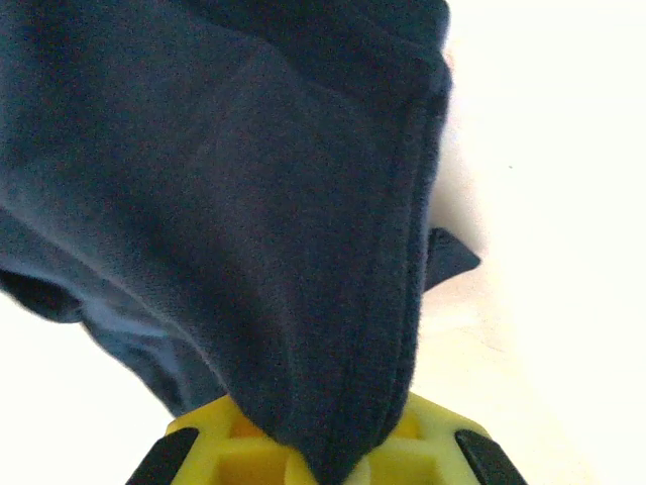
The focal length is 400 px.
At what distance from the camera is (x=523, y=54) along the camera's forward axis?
0.14m

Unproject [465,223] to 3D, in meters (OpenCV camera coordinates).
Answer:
(0.059, -0.008, 0.162)

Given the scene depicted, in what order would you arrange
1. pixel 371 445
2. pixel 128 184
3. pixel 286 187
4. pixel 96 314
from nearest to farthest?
pixel 371 445 → pixel 286 187 → pixel 128 184 → pixel 96 314

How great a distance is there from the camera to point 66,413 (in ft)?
0.86

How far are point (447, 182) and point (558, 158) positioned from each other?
0.133ft

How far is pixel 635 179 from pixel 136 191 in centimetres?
18.3

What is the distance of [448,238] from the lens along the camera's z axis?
162 millimetres

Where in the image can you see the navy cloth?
(253, 202)

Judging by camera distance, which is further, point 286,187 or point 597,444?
point 597,444

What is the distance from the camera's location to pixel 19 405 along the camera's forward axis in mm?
271

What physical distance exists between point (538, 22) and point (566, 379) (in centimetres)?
14.4

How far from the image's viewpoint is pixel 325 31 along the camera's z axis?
142 millimetres

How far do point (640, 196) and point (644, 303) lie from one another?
0.04 metres

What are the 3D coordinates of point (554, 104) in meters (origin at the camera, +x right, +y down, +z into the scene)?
(0.084, -0.050, 0.142)

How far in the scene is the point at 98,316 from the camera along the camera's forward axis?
204 millimetres

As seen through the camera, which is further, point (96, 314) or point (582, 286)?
point (96, 314)

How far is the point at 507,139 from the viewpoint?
0.490ft

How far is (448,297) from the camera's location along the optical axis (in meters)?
0.17
